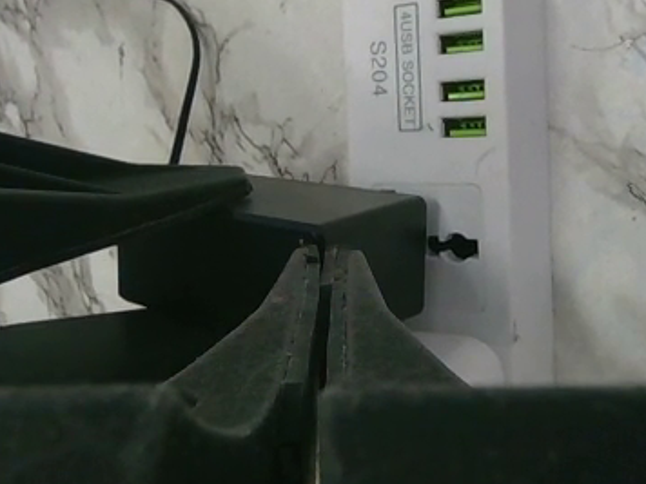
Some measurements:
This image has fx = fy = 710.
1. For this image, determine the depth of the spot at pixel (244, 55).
25.9 centimeters
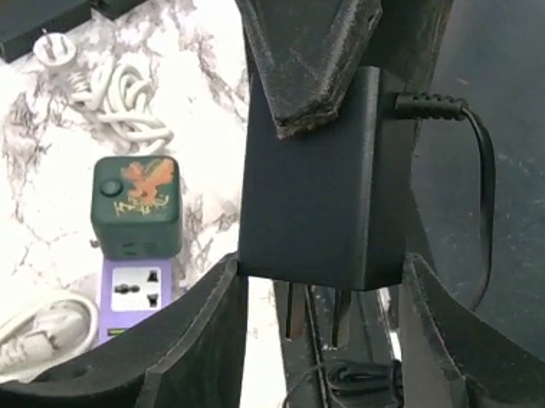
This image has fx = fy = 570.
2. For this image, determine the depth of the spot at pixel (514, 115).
65.2 centimeters
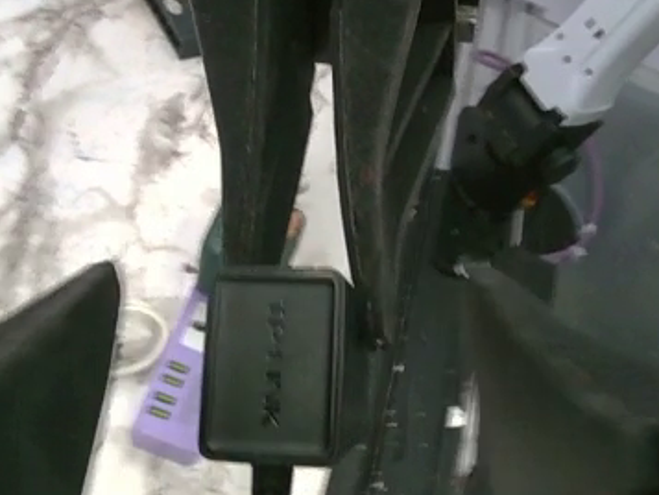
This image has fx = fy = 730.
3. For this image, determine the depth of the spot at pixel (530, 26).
82.8 centimeters
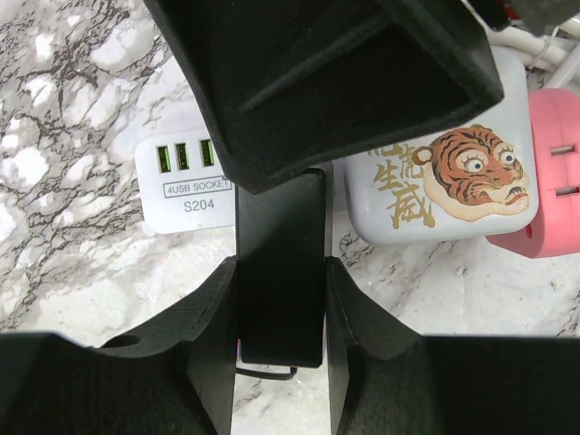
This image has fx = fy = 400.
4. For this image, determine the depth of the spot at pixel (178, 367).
6.9 centimeters
